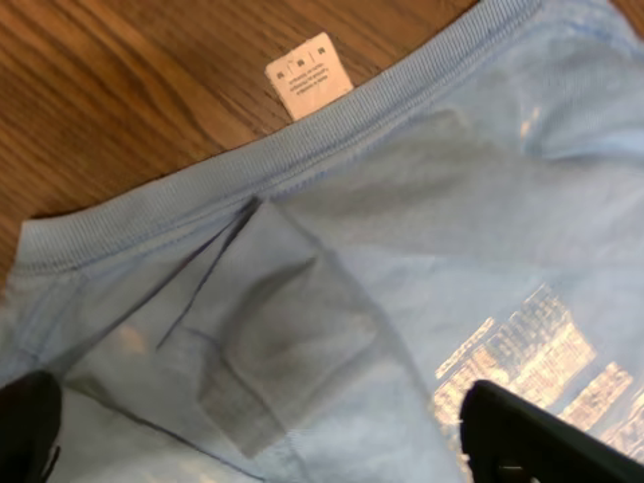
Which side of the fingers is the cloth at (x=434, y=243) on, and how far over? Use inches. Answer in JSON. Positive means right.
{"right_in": 2.7}
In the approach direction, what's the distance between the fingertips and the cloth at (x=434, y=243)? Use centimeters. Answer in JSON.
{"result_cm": 8.8}
